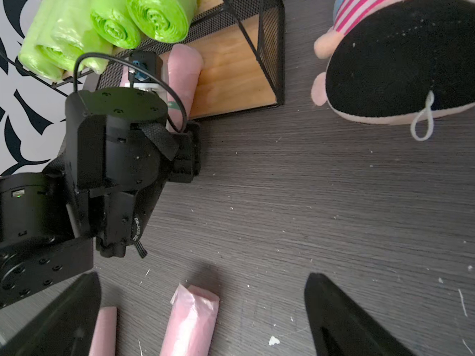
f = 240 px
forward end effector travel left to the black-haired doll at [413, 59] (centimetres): 11.7
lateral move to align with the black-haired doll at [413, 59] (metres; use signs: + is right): 0.146
